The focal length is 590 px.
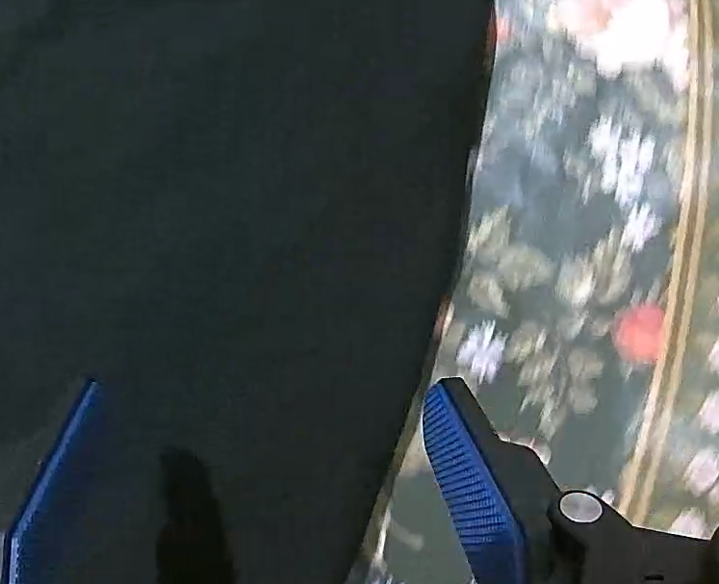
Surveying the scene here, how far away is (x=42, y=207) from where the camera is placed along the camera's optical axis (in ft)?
0.614

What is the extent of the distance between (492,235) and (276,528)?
0.352 ft

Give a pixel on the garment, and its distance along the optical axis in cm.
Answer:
[165,144], 18.9 cm

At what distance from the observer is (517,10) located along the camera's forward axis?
0.202m

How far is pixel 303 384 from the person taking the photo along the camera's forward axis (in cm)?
15.8

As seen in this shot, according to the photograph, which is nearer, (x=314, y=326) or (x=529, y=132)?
(x=314, y=326)

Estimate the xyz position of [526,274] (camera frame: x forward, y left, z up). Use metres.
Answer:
(0.179, -0.052, 0.005)

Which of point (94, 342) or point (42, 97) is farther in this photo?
point (42, 97)

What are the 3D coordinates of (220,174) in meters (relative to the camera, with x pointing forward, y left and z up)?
(0.184, 0.044, 0.037)

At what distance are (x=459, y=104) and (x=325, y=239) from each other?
6.5 centimetres

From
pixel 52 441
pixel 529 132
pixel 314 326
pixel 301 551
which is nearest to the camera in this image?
pixel 52 441

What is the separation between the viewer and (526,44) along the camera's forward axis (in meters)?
0.199

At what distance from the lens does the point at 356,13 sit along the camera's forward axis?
19.8cm

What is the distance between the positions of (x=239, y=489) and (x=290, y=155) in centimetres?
10.1

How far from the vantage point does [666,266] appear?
0.173 m

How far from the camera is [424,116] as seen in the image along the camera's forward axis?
184mm

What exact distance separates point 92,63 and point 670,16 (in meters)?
0.226

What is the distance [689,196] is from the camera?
0.174 metres
